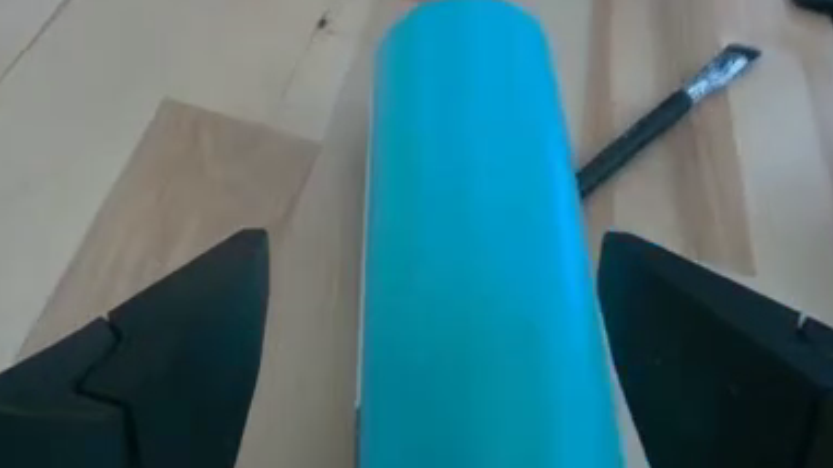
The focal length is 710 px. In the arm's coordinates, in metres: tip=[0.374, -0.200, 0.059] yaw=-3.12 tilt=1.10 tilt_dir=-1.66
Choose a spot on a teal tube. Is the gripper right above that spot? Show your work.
Teal tube: pixel (488, 425)
Going straight down, the gripper lands at: (393, 338)
Gap right in the picture ≈ 0.015 m
Gap up in the picture ≈ -0.016 m
Picture right, in the arm's axes = (cos(yaw), sin(yaw)) = (cos(-3.12), sin(-3.12)) = (-1.000, -0.022)
Picture up, in the arm's axes = (-sin(yaw), cos(yaw)) = (0.022, -1.000)
Move = gap right × picture right + gap up × picture up = 0.015 × (-1.000, -0.022) + (-0.016) × (0.022, -1.000) = (-0.015, 0.016) m
Goal = tip + move = (0.374, -0.200) + (-0.015, 0.016) = (0.359, -0.184) m
Length of the move = √((-0.015)² + 0.016²) = 0.022 m
Lined up (within 0.02 m)? 0.022 ≥ 0.02, so no
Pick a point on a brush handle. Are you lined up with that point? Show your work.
Brush handle: pixel (600, 169)
Going straight down, the gripper lands at: (393, 338)
Gap right in the picture ≈ 0.074 m
Gap up in the picture ≈ 0.077 m
Picture right, in the arm's axes = (cos(yaw), sin(yaw)) = (cos(-3.12), sin(-3.12)) = (-1.000, -0.022)
Picture up, in the arm's axes = (-sin(yaw), cos(yaw)) = (0.022, -1.000)
Move = gap right × picture right + gap up × picture up = 0.074 × (-1.000, -0.022) + 0.077 × (0.022, -1.000) = (-0.072, -0.079) m
Goal = tip + move = (0.374, -0.200) + (-0.072, -0.079) = (0.302, -0.279) m
Length of the move = √((-0.072)² + (-0.079)²) = 0.107 m
Lined up (within 0.02 m)? 0.107 ≥ 0.02, so no
